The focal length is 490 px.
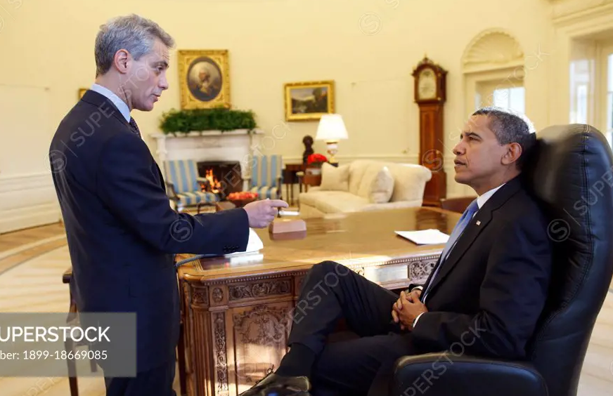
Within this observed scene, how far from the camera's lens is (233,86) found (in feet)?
34.8

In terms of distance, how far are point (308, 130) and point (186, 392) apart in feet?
26.7

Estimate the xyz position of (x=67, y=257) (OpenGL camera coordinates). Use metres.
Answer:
(-3.15, -0.78, -6.46)

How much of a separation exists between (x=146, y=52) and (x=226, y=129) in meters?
8.66

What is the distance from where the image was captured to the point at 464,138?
80.6 inches

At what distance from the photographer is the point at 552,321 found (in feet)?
5.29

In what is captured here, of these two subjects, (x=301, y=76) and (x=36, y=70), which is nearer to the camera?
(x=36, y=70)

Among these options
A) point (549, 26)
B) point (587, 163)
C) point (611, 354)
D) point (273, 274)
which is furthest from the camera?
point (549, 26)

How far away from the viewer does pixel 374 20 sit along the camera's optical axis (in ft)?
32.5

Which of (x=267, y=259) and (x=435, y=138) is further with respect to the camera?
(x=435, y=138)

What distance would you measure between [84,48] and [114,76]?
8.72 m

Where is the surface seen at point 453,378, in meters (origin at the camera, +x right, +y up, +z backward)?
(0.46, -0.57, -1.59)

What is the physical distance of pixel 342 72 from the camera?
407 inches

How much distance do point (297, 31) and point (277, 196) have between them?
391cm

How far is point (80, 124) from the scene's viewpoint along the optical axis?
4.91 feet

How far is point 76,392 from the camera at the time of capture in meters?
2.74

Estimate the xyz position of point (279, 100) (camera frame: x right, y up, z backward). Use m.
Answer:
(-0.59, 2.14, -10.68)

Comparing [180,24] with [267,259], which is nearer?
[267,259]

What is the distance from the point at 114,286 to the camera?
1.54 metres

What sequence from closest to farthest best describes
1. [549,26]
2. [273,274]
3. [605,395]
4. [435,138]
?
[273,274] < [605,395] < [549,26] < [435,138]

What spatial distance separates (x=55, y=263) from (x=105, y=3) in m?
5.71

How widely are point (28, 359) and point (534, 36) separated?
25.8ft

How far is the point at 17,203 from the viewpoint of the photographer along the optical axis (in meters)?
8.30
